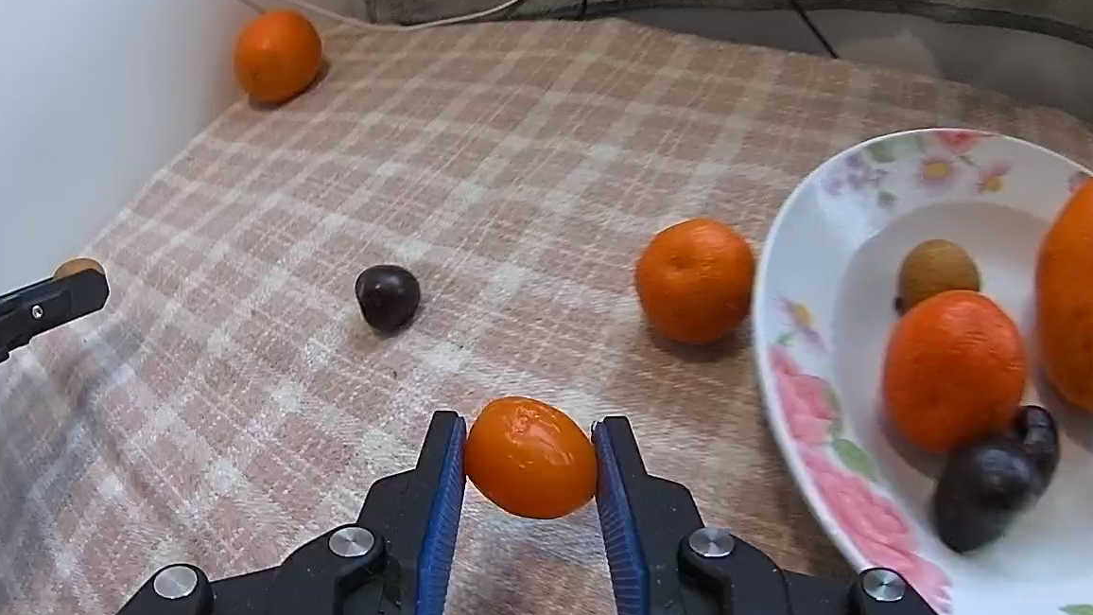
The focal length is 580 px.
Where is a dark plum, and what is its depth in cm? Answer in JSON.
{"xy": [385, 290], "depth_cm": 20.0}
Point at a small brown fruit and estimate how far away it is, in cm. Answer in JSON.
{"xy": [936, 265], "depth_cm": 13.7}
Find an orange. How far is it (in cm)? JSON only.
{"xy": [952, 376], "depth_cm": 10.4}
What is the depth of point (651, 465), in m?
0.149
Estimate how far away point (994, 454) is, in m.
0.092
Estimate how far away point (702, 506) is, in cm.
13.6
